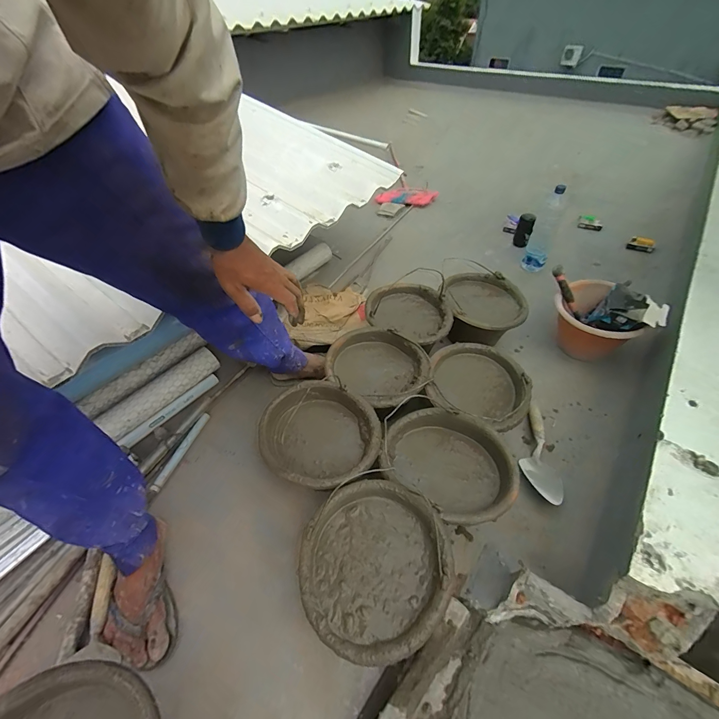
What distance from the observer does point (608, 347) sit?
3.410 ft

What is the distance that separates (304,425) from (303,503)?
175 millimetres

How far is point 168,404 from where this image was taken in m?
0.92

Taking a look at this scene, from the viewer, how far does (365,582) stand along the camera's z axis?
569mm

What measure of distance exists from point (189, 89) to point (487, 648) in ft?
2.86

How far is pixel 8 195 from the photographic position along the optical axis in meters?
0.40

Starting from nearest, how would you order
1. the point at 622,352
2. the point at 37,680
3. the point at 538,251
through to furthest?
the point at 37,680 < the point at 622,352 < the point at 538,251

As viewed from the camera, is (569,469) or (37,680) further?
(569,469)

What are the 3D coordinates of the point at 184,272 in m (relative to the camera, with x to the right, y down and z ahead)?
(-0.291, -0.145, 0.585)

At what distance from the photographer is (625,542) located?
667 millimetres

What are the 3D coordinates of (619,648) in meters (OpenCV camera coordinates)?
(0.440, 0.488, 0.593)

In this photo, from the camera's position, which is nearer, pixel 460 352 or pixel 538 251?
pixel 460 352

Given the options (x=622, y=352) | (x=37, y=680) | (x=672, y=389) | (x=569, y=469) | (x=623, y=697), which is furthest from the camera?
(x=622, y=352)

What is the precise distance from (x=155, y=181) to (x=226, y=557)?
2.257 ft

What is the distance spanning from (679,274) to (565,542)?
112.5 centimetres

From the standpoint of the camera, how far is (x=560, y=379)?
1023mm

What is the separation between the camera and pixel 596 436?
0.86 meters

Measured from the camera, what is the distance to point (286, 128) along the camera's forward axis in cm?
123.0

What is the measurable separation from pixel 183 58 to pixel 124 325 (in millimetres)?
613

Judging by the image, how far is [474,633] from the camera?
1.960 feet

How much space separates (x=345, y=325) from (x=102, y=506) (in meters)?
0.78

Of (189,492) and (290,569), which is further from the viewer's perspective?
(189,492)

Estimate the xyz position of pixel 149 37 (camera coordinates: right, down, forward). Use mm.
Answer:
(-128, -197, 215)
